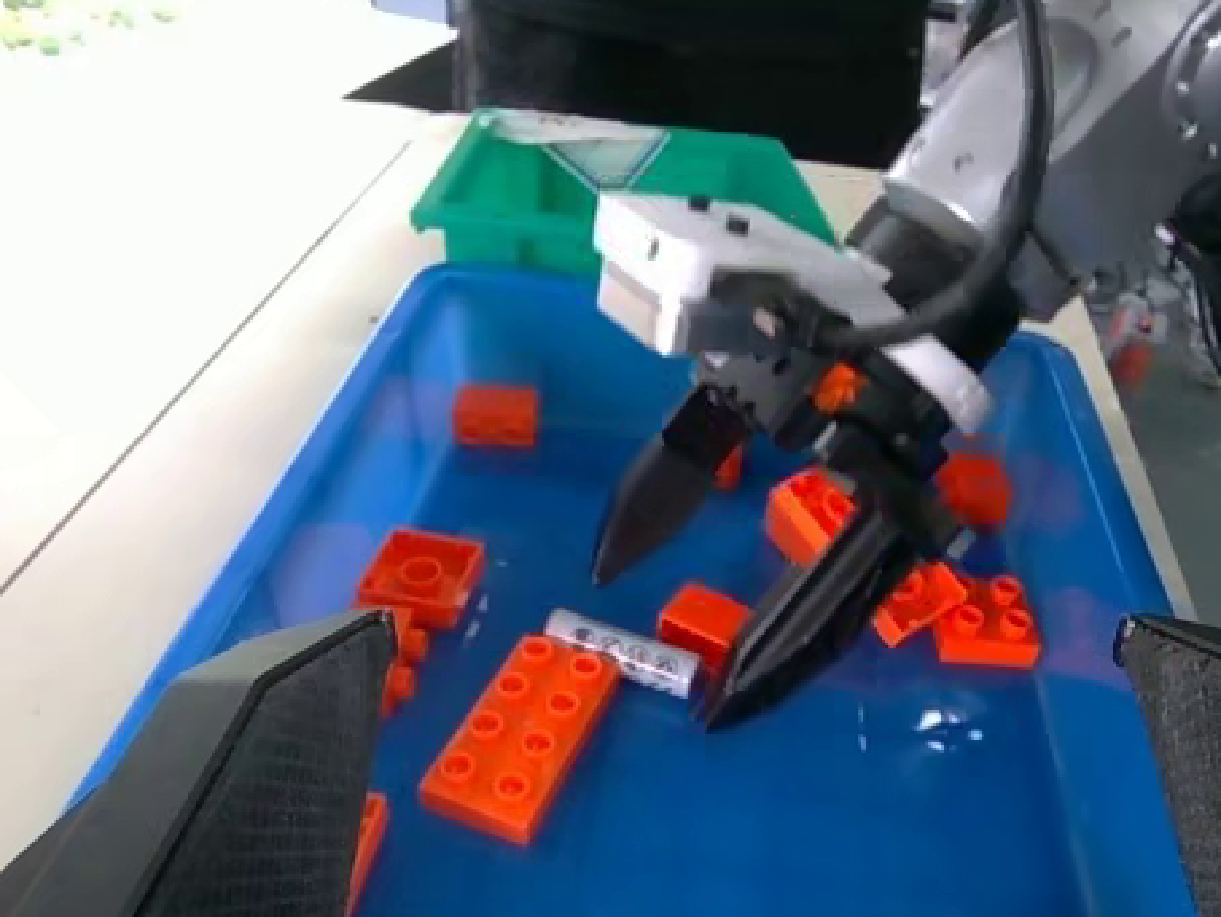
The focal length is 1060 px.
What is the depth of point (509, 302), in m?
0.382
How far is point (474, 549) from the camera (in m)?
0.321
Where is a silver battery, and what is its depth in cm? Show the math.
Location: (646, 662)
Edges: (548, 628), (695, 679)
Apparent size = √((695 − 548)² + (679 − 628)²) = 156 px
Physical size ≈ 4.5 cm
Distance = focal length × physical size ÷ apparent size = 1060 × 4.5 ÷ 156 = 30.6 cm
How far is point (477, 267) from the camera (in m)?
0.381
